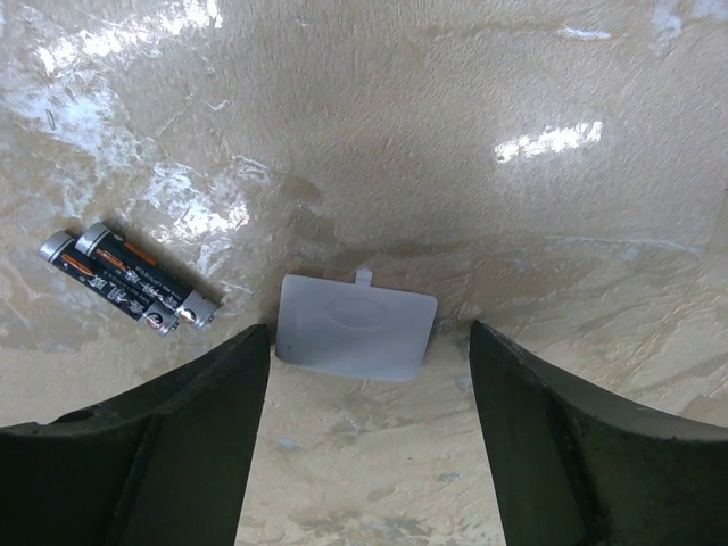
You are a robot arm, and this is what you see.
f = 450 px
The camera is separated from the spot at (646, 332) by 151 mm.
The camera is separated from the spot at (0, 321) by 149 mm.
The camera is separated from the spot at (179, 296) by 134 mm.
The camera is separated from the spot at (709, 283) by 141 mm.
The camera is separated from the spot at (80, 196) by 127 mm.
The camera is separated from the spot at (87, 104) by 115 mm.
